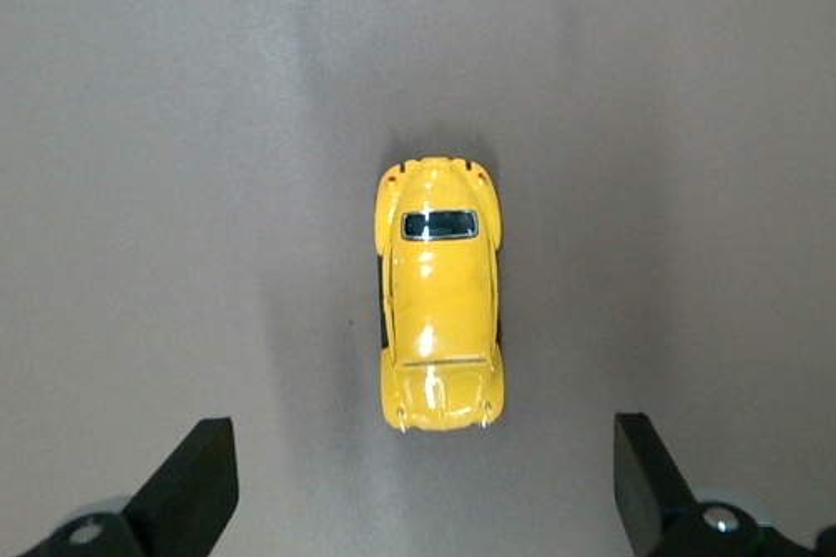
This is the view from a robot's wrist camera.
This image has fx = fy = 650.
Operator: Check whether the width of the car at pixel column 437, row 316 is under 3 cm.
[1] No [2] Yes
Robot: 1
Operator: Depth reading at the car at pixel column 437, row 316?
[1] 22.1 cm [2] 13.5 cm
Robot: 1
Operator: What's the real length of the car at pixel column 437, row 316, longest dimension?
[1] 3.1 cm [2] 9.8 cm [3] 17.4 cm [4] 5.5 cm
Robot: 2
